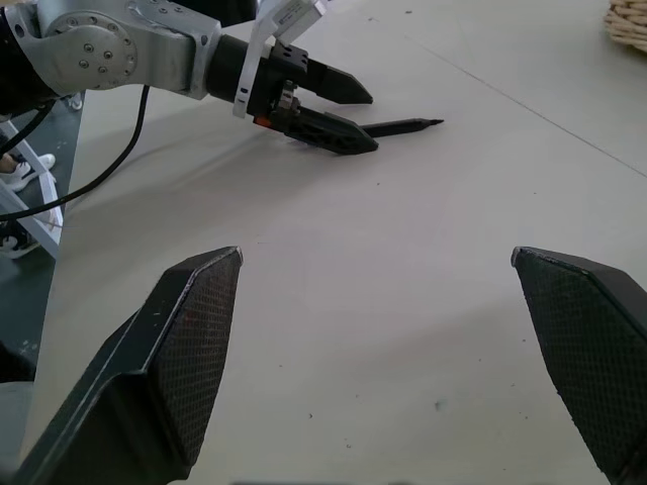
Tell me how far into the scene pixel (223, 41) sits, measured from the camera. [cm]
28.6 cm
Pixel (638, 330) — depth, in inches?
2.4 in
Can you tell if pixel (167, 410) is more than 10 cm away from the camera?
no
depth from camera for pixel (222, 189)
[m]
0.310 m
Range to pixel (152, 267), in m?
0.267 m
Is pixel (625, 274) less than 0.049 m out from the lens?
no
